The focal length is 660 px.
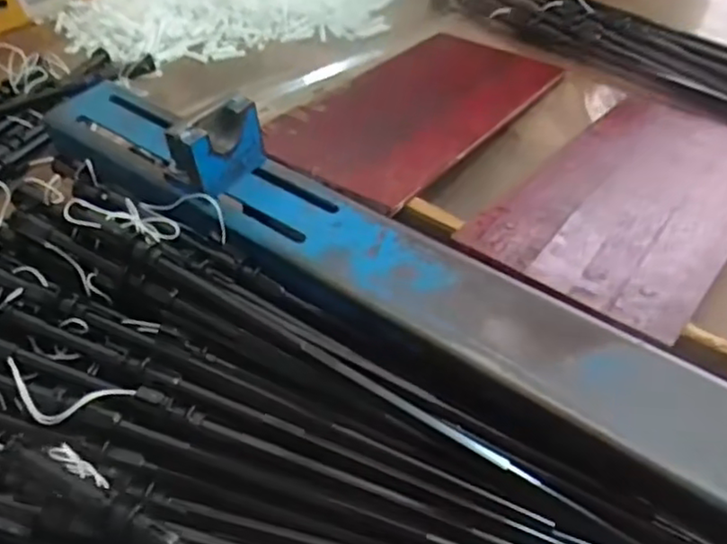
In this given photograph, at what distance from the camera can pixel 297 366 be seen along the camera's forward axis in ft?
1.546

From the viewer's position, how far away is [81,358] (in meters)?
0.462

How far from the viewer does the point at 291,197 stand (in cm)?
53.0

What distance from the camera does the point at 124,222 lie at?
0.498 m

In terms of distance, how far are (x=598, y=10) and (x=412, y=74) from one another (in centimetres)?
26.3

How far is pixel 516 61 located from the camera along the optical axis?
2.555 feet

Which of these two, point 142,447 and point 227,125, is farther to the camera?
point 227,125

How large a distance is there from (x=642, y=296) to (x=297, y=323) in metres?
0.242

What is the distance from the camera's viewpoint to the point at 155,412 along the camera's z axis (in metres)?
0.426

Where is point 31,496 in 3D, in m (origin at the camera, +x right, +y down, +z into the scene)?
(-0.188, 0.127, 0.371)

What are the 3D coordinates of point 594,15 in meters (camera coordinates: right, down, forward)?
(0.281, -0.312, 0.804)

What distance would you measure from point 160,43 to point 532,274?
62.8cm

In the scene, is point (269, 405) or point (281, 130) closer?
point (269, 405)

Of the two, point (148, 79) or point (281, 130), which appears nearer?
point (281, 130)

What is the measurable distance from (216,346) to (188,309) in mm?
34

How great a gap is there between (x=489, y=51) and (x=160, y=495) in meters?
0.629

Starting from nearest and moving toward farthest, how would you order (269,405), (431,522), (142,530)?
(142,530) → (431,522) → (269,405)

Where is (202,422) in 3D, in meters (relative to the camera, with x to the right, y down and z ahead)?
(-0.105, 0.099, 0.432)

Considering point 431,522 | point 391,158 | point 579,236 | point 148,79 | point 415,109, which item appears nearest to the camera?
point 431,522

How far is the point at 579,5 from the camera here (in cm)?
81.7

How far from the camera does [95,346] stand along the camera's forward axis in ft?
1.504

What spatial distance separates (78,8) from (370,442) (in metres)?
0.821

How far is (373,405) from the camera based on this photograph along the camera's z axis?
45.6 cm
